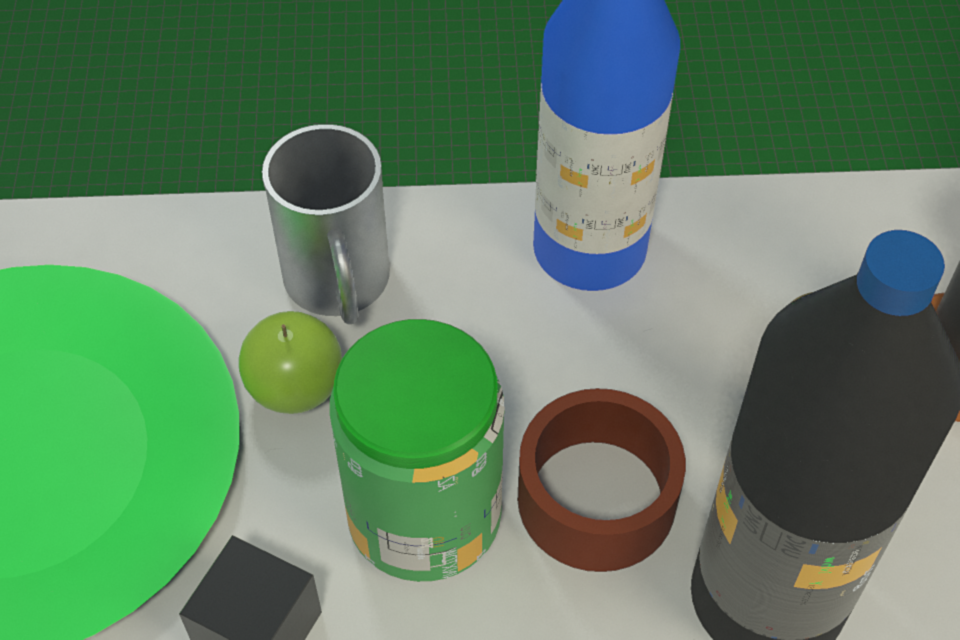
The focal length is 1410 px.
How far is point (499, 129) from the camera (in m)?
1.829
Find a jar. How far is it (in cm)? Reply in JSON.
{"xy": [419, 448], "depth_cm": 68.7}
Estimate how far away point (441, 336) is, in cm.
72.5
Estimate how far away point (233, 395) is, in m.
0.853
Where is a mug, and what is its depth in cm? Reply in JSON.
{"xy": [330, 235], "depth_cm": 83.2}
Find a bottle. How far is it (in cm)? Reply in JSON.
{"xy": [828, 448], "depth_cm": 58.5}
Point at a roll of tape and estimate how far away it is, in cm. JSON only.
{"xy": [611, 428], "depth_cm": 83.8}
